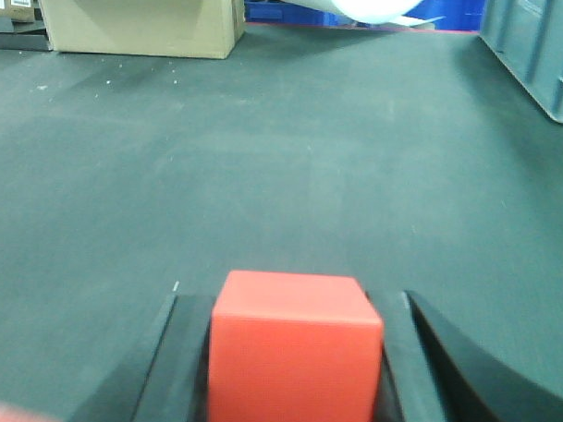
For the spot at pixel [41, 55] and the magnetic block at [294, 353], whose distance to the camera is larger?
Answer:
the spot at pixel [41, 55]
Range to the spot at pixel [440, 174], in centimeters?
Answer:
65.1 cm
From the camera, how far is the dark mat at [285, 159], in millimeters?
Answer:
696 mm
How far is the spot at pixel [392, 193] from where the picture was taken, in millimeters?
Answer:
613 mm
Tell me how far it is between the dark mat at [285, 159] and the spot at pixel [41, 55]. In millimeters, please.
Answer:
801 mm
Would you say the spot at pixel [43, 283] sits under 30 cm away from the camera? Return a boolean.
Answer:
false
